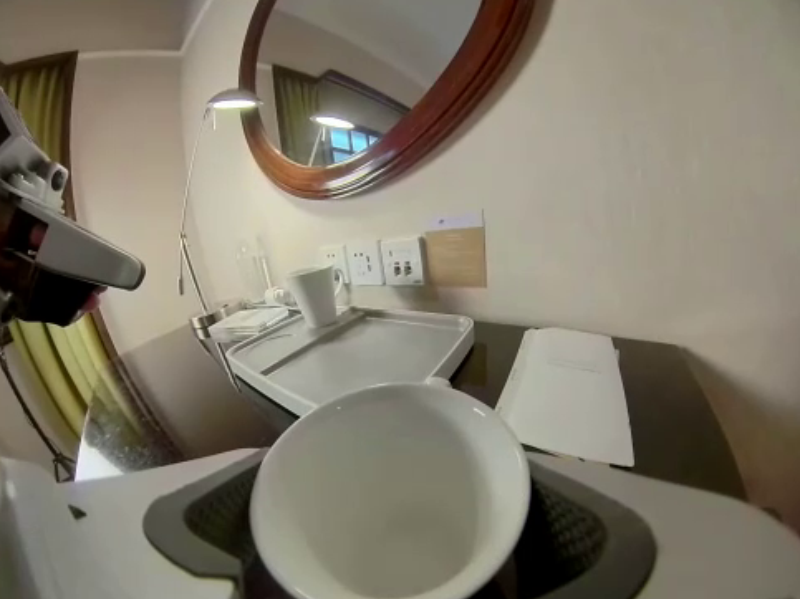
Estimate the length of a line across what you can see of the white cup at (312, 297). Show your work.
Actual span ≈ 7.0 cm
Edge pixels: (295, 300), (337, 294)
Apparent span = √((337 − 295)² + (300 − 294)²) = 42 px
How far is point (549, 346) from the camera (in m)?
0.28
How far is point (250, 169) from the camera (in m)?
0.64
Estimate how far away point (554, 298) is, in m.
0.32
